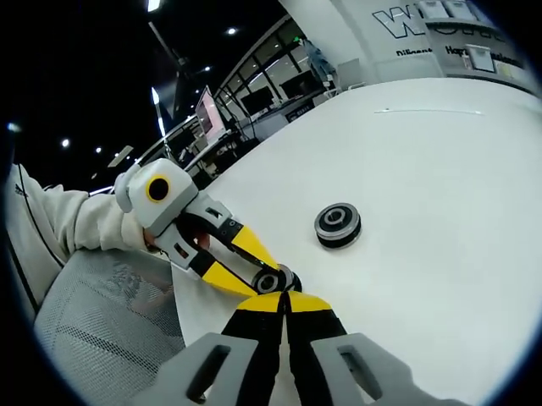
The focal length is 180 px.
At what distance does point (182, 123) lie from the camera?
459.4 centimetres

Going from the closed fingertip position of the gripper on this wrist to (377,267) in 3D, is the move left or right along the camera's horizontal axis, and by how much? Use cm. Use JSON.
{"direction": "right", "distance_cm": 7.1}

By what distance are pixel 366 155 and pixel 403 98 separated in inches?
14.27

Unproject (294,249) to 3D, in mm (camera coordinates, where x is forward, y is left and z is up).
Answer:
(180, -15, -42)

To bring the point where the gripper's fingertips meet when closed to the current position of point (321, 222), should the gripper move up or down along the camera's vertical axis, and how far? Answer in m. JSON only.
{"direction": "up", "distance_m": 0.048}

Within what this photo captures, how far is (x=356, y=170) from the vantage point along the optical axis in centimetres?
22.8

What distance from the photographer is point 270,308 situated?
0.086 metres

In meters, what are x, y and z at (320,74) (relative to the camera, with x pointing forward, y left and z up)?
(1.827, -0.540, 1.767)

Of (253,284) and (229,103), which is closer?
(253,284)

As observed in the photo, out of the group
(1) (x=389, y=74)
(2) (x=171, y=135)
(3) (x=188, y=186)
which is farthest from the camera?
(2) (x=171, y=135)

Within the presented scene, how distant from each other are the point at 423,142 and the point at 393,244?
0.185 metres

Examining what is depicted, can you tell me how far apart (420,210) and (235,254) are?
0.714 feet

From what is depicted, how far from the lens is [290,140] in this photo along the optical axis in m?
0.511

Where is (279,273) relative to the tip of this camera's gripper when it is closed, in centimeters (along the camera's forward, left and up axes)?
(1.3, 0.4, 0.9)

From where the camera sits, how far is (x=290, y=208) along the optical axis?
239mm

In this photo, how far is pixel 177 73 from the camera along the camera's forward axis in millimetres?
421

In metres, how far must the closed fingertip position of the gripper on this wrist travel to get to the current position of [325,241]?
0.057

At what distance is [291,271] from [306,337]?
7.6cm

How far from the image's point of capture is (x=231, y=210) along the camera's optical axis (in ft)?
1.111

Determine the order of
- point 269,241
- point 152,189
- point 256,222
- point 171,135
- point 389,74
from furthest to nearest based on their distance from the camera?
point 171,135 > point 389,74 > point 256,222 > point 269,241 > point 152,189

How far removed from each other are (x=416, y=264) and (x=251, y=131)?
275.5cm

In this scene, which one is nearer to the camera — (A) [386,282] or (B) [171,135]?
(A) [386,282]

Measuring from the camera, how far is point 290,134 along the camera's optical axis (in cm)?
56.6

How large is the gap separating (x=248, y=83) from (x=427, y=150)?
510.3 cm

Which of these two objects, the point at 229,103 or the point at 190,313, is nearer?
the point at 190,313

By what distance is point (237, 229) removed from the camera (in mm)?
159

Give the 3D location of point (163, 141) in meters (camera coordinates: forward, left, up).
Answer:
(4.495, 3.652, 2.100)
